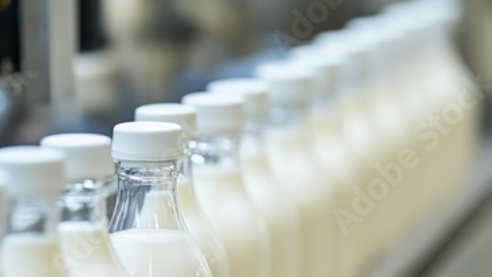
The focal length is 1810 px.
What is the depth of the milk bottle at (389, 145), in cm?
169.0
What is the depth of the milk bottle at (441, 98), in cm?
200.5
